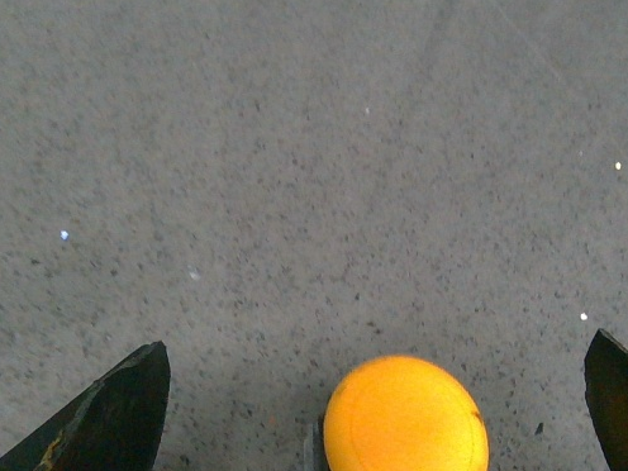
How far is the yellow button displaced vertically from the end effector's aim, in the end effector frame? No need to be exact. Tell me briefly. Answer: Jog 18 millimetres down.
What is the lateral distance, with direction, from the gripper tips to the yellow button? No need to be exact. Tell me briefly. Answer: That's 8 millimetres to the right.
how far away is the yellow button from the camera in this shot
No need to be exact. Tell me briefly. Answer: 105 millimetres.
